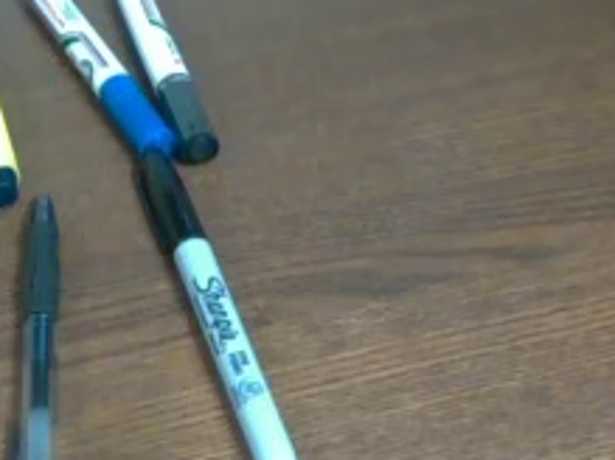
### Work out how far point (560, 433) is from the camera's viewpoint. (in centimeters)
26.5 centimeters

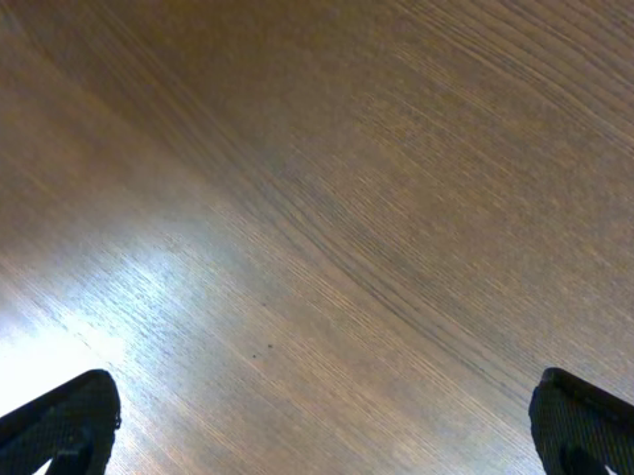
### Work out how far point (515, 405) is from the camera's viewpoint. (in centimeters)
27.9 centimeters

